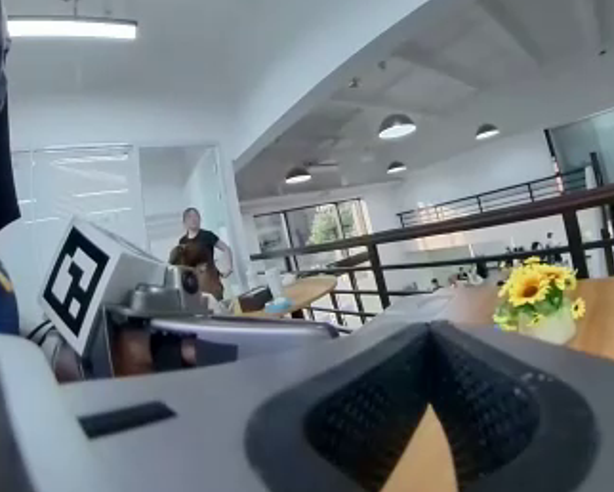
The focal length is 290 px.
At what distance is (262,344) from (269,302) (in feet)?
5.067

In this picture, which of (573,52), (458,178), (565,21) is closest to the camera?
(565,21)

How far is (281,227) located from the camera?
21.162 feet

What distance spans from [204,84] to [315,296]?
115.19 inches

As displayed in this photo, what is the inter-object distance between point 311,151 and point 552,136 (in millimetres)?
5145

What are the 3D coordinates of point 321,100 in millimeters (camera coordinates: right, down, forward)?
(52, -1139, 2146)

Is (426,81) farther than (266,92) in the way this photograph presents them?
Yes

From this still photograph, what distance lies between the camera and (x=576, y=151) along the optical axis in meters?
3.769

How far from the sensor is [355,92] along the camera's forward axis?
4405 mm

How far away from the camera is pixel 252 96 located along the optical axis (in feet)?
9.372

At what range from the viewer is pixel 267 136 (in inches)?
110.62

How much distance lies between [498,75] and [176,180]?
590.8 cm

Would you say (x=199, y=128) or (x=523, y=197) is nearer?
(x=199, y=128)

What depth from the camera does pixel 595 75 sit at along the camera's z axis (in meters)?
2.756

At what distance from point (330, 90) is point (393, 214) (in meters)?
5.330

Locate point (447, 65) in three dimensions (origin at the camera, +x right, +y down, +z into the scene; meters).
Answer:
(2.231, -3.130, 3.901)

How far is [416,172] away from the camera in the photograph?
21.347ft

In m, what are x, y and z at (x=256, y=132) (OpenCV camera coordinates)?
(-0.552, -1.093, 2.866)

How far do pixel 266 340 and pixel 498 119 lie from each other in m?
6.490

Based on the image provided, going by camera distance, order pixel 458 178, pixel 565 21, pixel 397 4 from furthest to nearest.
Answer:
1. pixel 458 178
2. pixel 565 21
3. pixel 397 4

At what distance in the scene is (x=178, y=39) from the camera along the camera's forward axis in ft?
9.458

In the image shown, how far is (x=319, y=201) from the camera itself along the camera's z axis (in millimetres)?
6545
